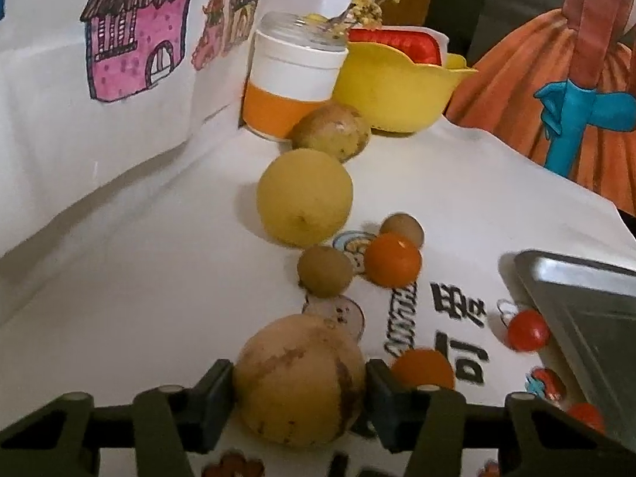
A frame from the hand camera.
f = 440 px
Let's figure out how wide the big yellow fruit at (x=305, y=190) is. approximately 5.3 cm
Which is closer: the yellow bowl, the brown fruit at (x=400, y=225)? the brown fruit
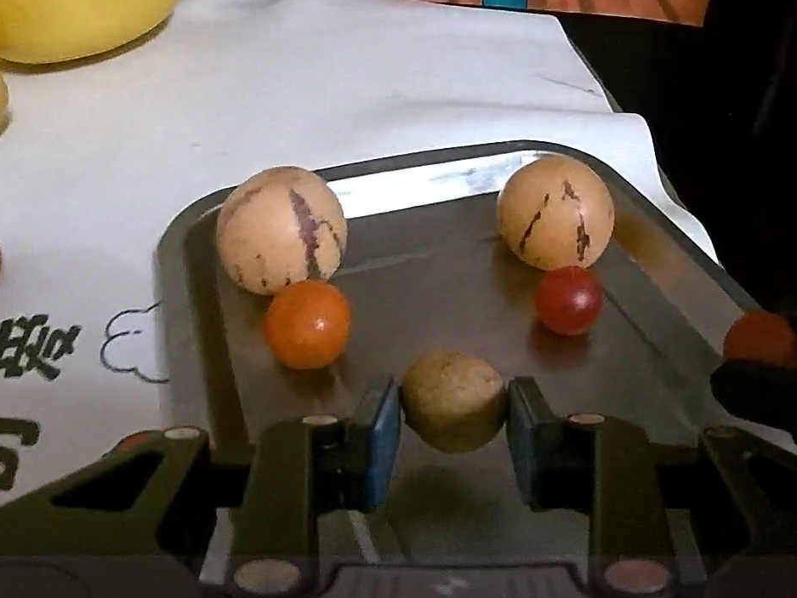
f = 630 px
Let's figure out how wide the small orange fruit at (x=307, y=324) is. approximately 2.8 cm
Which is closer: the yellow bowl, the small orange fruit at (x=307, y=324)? the small orange fruit
